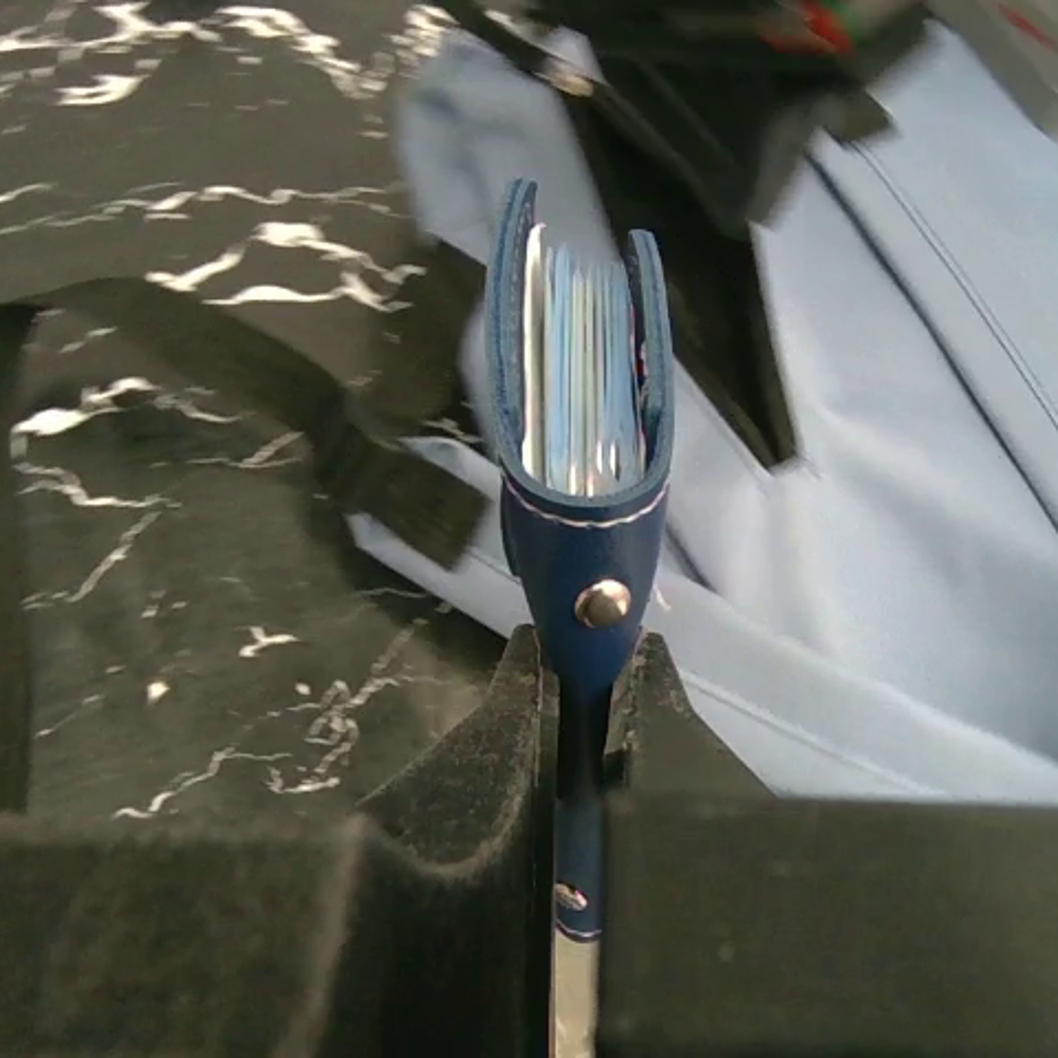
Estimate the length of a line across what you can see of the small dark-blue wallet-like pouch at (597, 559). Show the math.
Actual size ≈ 1.7 cm
Edges: (508, 559), (657, 559)
Size in pixels = 657 - 508 = 149 px
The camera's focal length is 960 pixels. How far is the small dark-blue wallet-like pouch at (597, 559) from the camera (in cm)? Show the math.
Depth = focal length · actual size / size in pixels = 960 · 1.7 / 149 = 11.0 cm
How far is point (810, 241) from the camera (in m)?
0.34
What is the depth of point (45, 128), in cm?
34.6
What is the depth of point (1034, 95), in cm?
16.1
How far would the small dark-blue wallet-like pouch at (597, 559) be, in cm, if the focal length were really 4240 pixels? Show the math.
Depth = focal length · actual size / size in pixels = 4240 · 1.7 / 149 = 48.4 cm
